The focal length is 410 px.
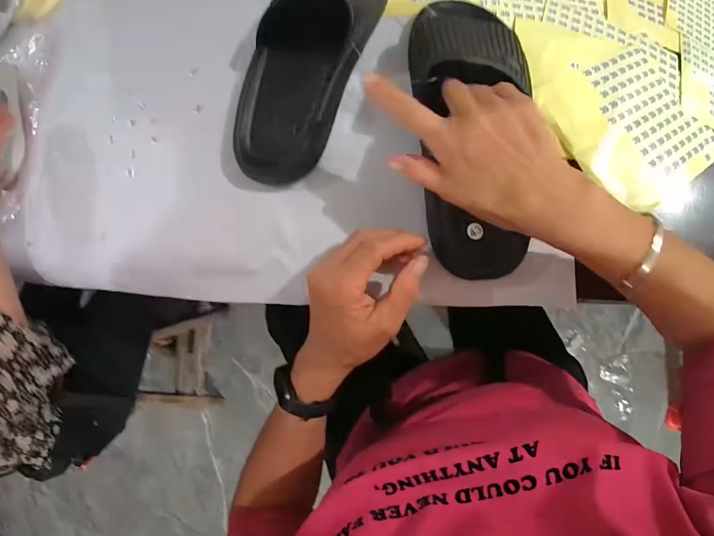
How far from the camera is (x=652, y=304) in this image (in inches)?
9.13

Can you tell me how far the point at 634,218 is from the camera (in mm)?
220

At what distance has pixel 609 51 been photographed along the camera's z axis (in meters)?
0.327

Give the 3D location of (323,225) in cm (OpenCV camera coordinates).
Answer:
(-2.8, -3.5, 34.2)

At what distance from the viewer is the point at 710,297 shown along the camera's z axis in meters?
0.209

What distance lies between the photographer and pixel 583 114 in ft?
1.057

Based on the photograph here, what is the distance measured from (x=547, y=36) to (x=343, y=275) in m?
0.321

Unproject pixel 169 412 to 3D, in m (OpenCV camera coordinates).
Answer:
(-0.629, 0.461, 1.186)

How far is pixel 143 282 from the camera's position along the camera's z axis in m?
0.374

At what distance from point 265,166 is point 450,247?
6.71 inches

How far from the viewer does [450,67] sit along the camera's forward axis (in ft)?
0.900

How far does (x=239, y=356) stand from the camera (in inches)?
46.15

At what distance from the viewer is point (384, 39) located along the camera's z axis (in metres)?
0.358

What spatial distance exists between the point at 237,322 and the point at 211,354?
135 millimetres

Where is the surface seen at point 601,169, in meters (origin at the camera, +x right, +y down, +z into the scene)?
(0.218, -0.092, 0.314)

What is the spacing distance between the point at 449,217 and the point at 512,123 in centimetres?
10.2

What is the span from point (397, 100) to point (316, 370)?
211 millimetres
